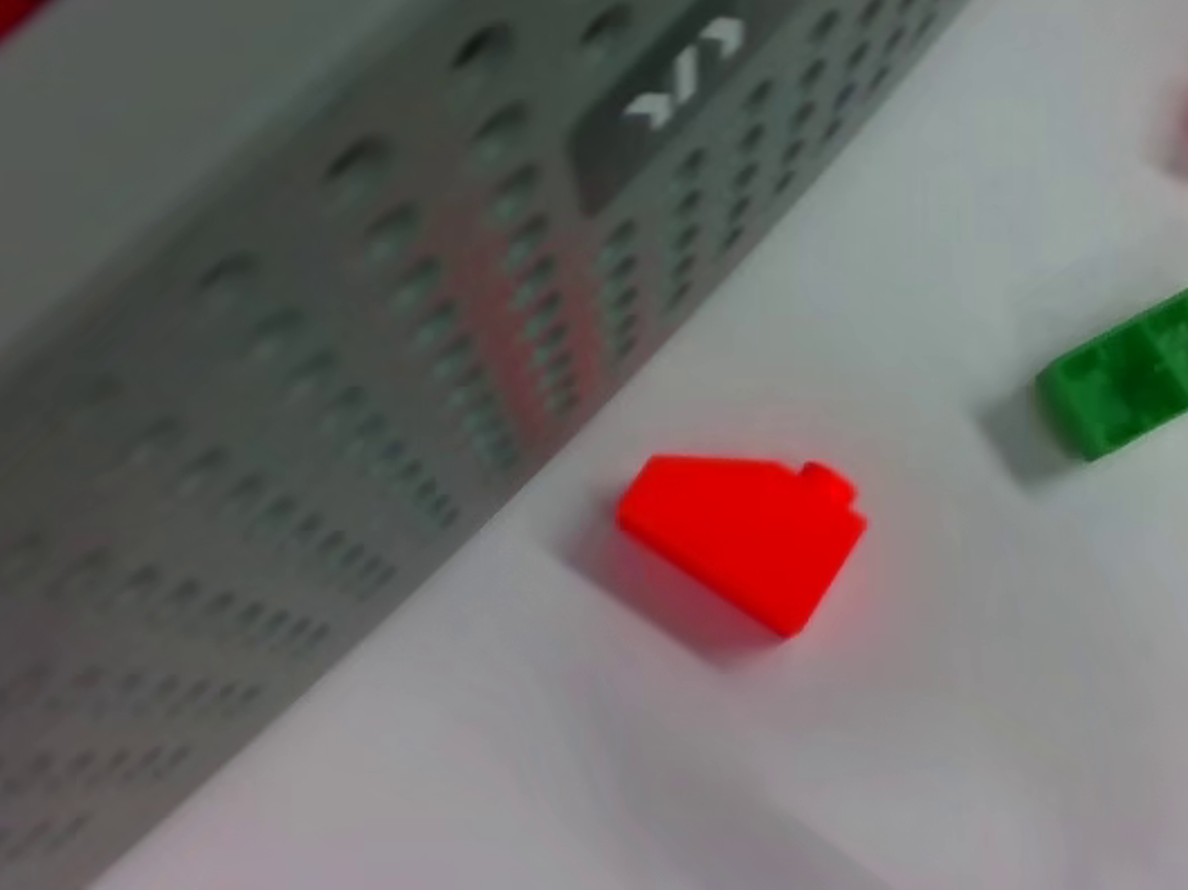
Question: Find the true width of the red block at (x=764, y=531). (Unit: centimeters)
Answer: 2.0

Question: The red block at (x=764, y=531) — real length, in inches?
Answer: 1.2

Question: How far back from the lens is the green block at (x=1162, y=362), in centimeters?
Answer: 20.4

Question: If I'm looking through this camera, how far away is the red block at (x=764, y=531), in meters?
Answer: 0.195

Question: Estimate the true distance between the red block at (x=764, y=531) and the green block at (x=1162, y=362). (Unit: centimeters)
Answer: 6.5

